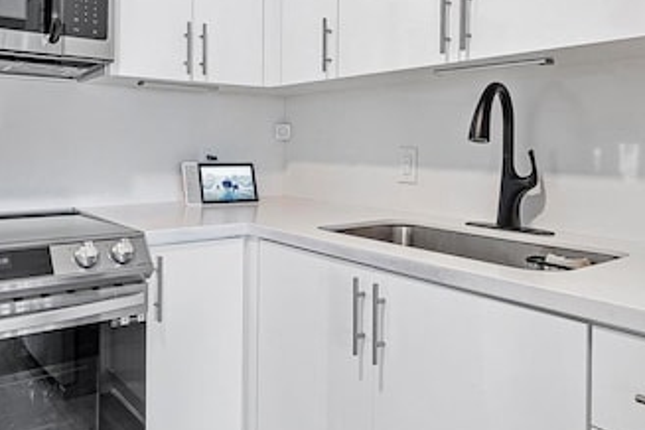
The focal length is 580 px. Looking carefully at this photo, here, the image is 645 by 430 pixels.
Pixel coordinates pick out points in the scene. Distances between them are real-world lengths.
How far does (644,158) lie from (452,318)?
2.38 ft

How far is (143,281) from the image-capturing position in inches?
60.4

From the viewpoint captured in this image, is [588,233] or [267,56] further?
[267,56]

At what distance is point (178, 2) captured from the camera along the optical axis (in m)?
1.87

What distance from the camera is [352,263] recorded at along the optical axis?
1.50m

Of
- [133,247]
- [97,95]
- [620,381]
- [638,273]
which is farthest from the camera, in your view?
[97,95]

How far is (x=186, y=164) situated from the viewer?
2258 mm

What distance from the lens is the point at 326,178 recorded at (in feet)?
8.16

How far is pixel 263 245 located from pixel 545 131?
892 mm

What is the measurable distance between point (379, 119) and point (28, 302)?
55.4 inches

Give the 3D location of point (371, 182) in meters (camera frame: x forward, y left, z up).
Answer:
(2.28, -0.18, 0.13)

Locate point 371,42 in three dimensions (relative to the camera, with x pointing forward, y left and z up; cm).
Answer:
(179, -15, 54)

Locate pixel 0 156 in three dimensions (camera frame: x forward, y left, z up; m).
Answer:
(1.84, 1.09, 0.20)

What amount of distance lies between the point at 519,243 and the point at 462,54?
1.73 feet

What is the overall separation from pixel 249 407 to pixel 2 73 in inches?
53.1

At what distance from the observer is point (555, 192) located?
177 centimetres

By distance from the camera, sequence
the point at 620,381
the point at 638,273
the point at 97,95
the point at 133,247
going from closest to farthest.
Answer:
the point at 620,381, the point at 638,273, the point at 133,247, the point at 97,95

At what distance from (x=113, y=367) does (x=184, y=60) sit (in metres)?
1.01

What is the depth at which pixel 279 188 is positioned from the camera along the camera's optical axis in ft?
8.79

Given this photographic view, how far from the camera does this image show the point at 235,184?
7.77 ft

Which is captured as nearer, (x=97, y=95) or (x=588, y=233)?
(x=588, y=233)

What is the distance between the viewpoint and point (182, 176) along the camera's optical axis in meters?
2.27

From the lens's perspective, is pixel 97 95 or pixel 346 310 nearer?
pixel 346 310
